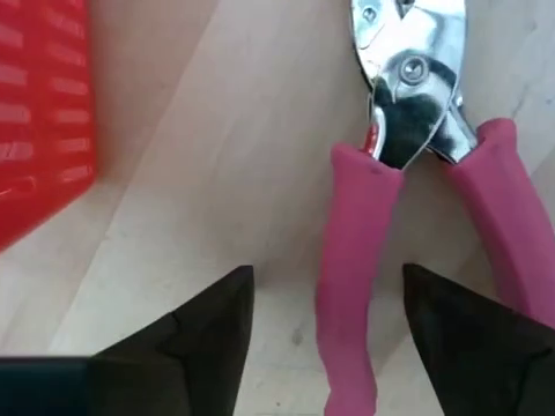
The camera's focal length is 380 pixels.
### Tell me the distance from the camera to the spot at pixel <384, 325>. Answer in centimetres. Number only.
9.3

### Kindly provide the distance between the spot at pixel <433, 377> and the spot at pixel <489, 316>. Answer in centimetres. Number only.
2.7

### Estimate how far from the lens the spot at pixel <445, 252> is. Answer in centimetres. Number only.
8.5

